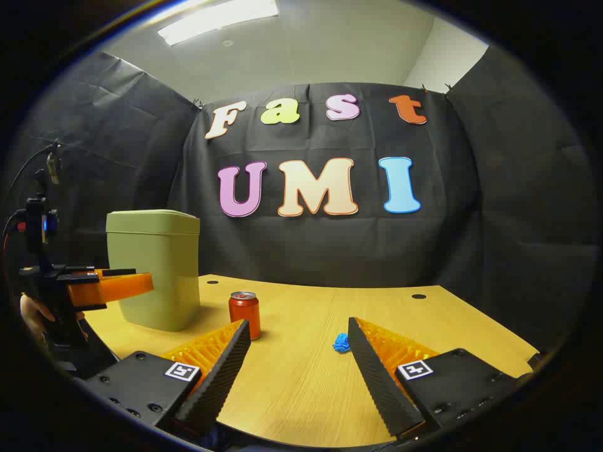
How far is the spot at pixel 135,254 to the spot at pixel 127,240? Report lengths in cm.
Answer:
approximately 4.0 centimetres
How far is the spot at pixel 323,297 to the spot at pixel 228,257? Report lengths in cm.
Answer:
approximately 55.4 centimetres
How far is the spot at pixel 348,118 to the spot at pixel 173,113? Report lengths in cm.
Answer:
approximately 105.6 centimetres
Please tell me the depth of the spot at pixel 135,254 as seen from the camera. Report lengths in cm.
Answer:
approximately 31.0 centimetres
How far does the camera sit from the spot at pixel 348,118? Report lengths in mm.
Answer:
approximately 889 millimetres
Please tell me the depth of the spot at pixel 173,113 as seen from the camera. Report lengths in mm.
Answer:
approximately 935 millimetres
